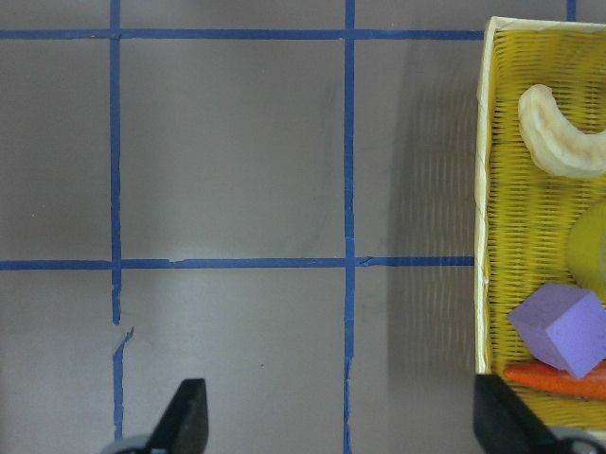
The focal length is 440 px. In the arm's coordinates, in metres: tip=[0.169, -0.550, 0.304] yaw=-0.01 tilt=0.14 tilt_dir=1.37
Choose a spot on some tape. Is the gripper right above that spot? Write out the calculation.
Tape: pixel (589, 247)
Going straight down, the gripper lands at: (309, 289)
Gap right in the image ≈ 0.273 m
Gap up in the image ≈ 0.041 m
Image right, in the arm's axes = (cos(yaw), sin(yaw)) = (cos(-0.01), sin(-0.01)) = (1.000, -0.010)
Image up, in the arm's axes = (-sin(yaw), cos(yaw)) = (0.010, 1.000)
Move = gap right × image right + gap up × image up = 0.273 × (1.000, -0.010) + 0.041 × (0.010, 1.000) = (0.273, 0.038) m
Target = tip + move = (0.169, -0.550) + (0.273, 0.038) = (0.442, -0.512) m
Distance to move = √(0.273² + 0.038²) = 0.276 m
Lined up (within 0.02 m)? 0.276 ≥ 0.02, so no
